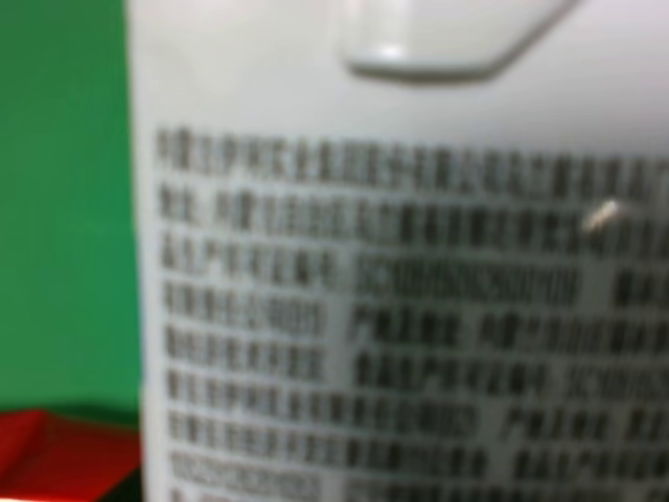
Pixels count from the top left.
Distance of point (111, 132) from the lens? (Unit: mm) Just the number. 324
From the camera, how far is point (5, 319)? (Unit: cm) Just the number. 28.4
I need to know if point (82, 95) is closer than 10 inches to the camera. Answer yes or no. no
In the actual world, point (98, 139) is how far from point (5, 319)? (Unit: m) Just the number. 0.098
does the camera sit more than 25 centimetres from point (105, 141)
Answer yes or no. yes
